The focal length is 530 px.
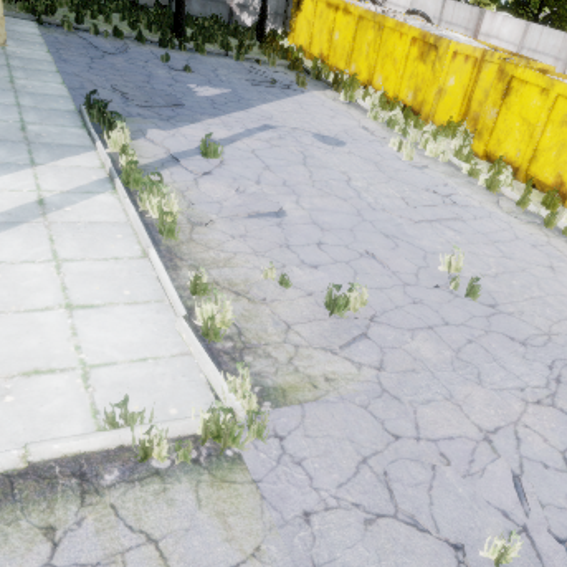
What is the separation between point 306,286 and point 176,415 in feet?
9.50

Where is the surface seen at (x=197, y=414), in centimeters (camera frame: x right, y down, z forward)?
(-74, 119, 484)

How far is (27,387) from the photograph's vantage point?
192 inches

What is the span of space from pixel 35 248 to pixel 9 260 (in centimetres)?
38

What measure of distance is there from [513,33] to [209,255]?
21.8 metres

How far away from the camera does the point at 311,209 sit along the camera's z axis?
958 centimetres

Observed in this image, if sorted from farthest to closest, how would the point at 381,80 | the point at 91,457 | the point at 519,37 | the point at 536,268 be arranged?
1. the point at 519,37
2. the point at 381,80
3. the point at 536,268
4. the point at 91,457

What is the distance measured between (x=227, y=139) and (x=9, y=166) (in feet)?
15.0

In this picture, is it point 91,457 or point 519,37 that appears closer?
point 91,457

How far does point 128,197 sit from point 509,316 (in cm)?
581

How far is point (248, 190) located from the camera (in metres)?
9.78

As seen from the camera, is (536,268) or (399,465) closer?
(399,465)

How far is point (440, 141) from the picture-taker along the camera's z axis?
14.6 metres

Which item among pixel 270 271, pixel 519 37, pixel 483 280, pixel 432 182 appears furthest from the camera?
pixel 519 37

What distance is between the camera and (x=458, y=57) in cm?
1684

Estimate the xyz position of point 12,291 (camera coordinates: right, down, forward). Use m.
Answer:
(-2.73, 0.13, 6.07)

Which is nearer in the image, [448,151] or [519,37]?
[448,151]

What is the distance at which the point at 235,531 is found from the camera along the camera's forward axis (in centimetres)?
383

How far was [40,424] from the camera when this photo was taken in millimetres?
4538

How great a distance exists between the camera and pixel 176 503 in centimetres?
400

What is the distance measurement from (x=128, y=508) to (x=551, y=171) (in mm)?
13180

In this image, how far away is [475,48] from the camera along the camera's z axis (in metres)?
16.8

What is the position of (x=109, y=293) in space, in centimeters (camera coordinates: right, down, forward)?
(-186, 15, 632)
